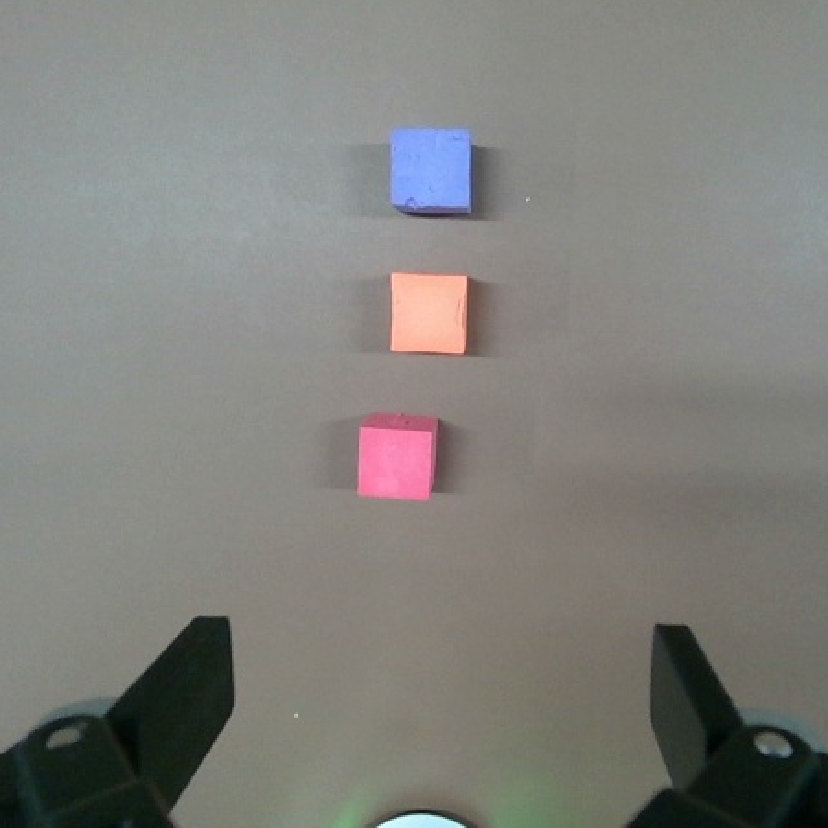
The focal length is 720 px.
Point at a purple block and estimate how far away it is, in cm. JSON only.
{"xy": [431, 157], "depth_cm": 54.9}
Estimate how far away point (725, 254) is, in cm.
62.0
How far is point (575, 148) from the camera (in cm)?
60.5
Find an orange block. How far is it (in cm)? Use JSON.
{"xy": [427, 299], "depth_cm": 57.0}
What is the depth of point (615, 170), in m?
0.609
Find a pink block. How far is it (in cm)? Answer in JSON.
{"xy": [398, 442], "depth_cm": 58.5}
